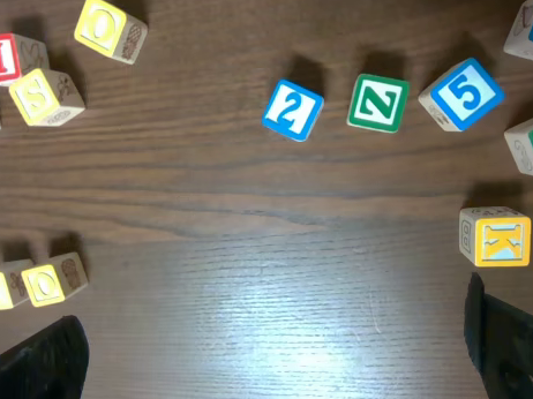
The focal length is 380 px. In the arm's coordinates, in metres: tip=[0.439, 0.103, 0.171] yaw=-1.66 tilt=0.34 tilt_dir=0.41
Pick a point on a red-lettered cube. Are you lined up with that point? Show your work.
Red-lettered cube: pixel (13, 53)
Spot straight below the gripper: (308, 216)
Error right in the image ≈ -0.198 m
Error up in the image ≈ 0.113 m
Image right, in the arm's axes = (cos(yaw), sin(yaw)) = (cos(-1.66), sin(-1.66)) = (-0.089, -0.996)
Image up, in the arm's axes = (-sin(yaw), cos(yaw)) = (0.996, -0.089)
Move = error right × image right + error up × image up = -0.198 × (-0.089, -0.996) + 0.113 × (0.996, -0.089) = (0.130, 0.187) m
New position = tip + move = (0.439, 0.103) + (0.130, 0.187) = (0.569, 0.290) m
Distance to move = √(0.130² + 0.187²) = 0.228 m
Lined up (within 0.02 m)? 0.228 ≥ 0.02, so no
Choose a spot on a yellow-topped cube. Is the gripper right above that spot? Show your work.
Yellow-topped cube: pixel (111, 30)
Spot straight below the gripper: (308, 216)
Error right in the image ≈ -0.124 m
Error up in the image ≈ 0.123 m
Image right, in the arm's axes = (cos(yaw), sin(yaw)) = (cos(-1.66), sin(-1.66)) = (-0.089, -0.996)
Image up, in the arm's axes = (-sin(yaw), cos(yaw)) = (0.996, -0.089)
Move = error right × image right + error up × image up = -0.124 × (-0.089, -0.996) + 0.123 × (0.996, -0.089) = (0.134, 0.113) m
New position = tip + move = (0.439, 0.103) + (0.134, 0.113) = (0.573, 0.216) m
Distance to move = √(0.134² + 0.113²) = 0.175 m
Lined up (within 0.02 m)? 0.175 ≥ 0.02, so no
